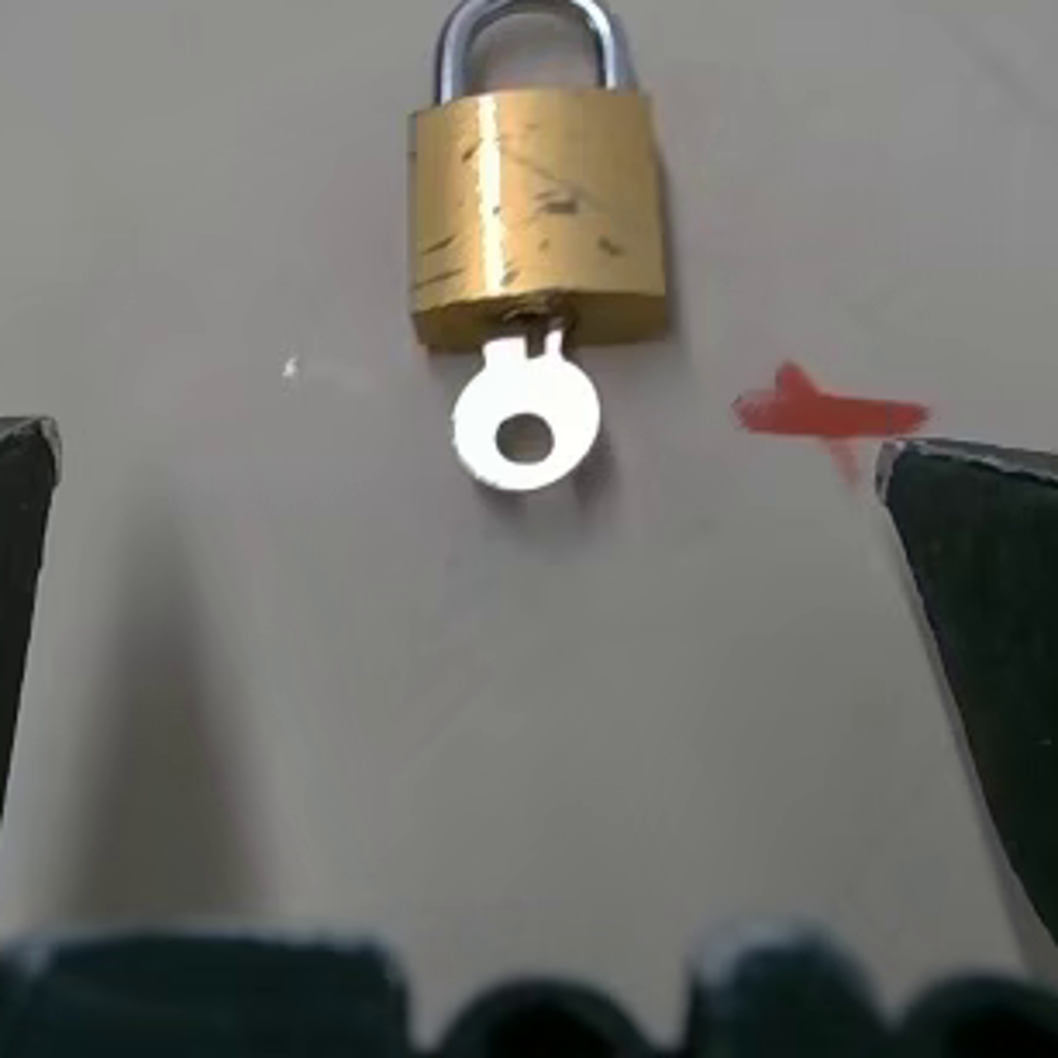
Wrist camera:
Find the distance between the brass padlock at (542,211) and the key at (529,415). Measure in cm. Round it.

Just about 2cm.

